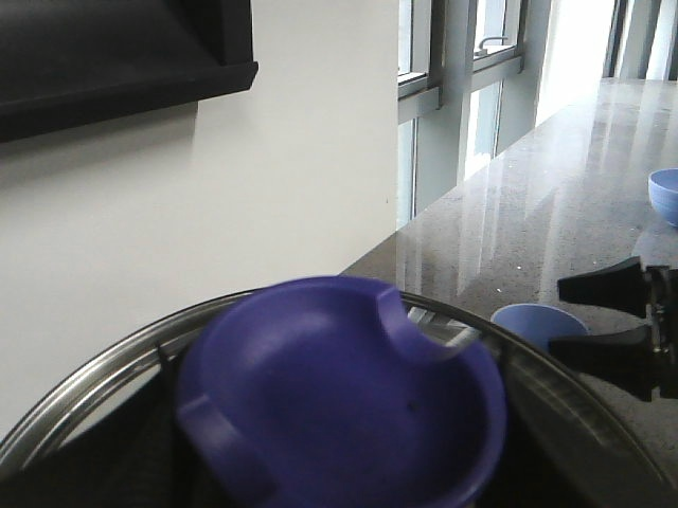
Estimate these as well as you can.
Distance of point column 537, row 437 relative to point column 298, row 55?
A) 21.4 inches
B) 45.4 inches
A

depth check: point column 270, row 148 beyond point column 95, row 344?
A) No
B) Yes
B

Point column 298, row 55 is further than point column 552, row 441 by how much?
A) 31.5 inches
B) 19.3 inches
B

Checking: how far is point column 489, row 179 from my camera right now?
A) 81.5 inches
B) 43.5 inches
B

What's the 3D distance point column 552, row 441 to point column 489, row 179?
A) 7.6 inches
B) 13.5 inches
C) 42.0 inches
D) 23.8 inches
C

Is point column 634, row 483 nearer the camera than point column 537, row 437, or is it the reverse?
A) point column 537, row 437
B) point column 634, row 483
B

